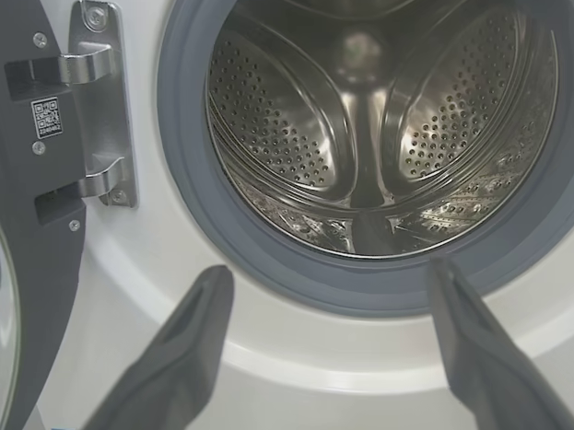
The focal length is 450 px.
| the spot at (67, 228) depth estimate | 0.296 m. |
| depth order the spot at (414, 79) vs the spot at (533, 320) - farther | The spot at (414, 79). |
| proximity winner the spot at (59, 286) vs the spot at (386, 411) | The spot at (59, 286). |
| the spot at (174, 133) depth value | 0.314 m. |
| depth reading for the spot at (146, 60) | 0.292 m. |
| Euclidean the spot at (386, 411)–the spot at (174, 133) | 0.320 m. |
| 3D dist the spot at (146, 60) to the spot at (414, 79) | 0.395 m. |
